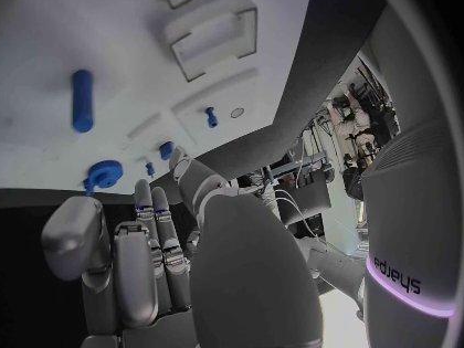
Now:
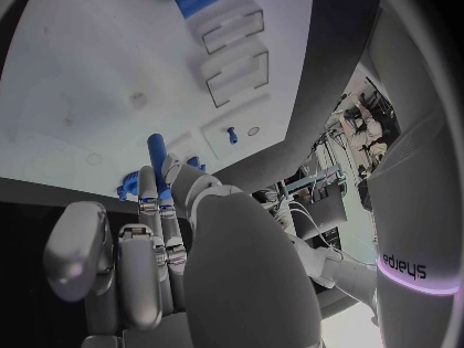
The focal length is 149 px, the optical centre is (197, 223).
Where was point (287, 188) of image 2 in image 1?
[272, 172]
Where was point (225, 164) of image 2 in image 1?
[205, 149]
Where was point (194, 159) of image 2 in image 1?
[168, 145]
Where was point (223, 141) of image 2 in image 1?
[201, 124]
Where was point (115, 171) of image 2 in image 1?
[77, 165]
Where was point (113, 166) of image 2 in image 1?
[73, 159]
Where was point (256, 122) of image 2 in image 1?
[241, 102]
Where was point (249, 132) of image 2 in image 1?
[231, 113]
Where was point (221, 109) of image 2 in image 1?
[195, 85]
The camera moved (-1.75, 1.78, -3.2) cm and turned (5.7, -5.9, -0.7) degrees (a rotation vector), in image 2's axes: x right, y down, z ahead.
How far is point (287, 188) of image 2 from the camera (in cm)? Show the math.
Match in image 1: (272, 172)
Lens distortion: too large to triangulate
Depth by eye ≈ 119.5 cm
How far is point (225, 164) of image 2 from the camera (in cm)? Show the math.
Match in image 1: (205, 149)
Lens distortion: too large to triangulate
Depth by eye ≈ 33.7 cm
